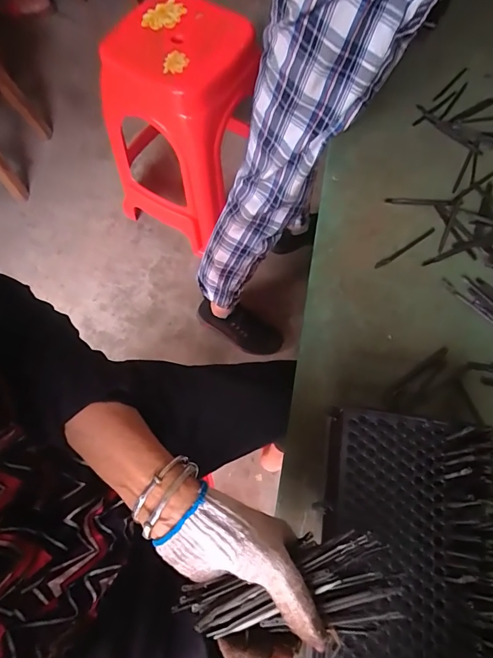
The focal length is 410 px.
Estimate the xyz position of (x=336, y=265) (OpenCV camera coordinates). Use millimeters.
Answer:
(122, -83, 559)

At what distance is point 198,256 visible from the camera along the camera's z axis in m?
1.286

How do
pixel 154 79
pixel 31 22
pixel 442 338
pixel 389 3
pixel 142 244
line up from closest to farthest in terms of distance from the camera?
pixel 442 338 → pixel 389 3 → pixel 154 79 → pixel 142 244 → pixel 31 22

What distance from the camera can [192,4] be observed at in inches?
40.76

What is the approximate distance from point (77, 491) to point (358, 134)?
25.16 inches

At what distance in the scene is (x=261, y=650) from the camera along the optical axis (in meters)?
0.268

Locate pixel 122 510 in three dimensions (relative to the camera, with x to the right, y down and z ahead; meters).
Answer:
(-0.120, 0.176, 0.378)

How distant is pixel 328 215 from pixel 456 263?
0.185 metres

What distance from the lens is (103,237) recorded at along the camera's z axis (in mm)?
1373

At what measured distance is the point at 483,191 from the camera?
24.06 inches

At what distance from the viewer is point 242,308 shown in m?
1.111

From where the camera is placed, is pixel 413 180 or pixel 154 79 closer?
pixel 413 180

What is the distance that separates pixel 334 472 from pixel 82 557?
9.21 inches

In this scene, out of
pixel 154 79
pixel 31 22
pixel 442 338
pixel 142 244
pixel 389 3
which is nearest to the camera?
pixel 442 338

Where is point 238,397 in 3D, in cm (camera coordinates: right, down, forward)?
(-1.1, 9.3, 54.0)

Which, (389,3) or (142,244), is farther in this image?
(142,244)

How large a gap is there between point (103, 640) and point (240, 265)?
71.1cm

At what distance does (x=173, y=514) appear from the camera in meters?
0.277

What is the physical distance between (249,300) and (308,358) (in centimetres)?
74.2

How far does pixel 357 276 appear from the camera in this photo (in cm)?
54.9

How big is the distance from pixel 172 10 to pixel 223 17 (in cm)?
17.7

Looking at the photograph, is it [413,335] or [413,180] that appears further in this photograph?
[413,180]

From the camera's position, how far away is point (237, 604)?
27.9cm
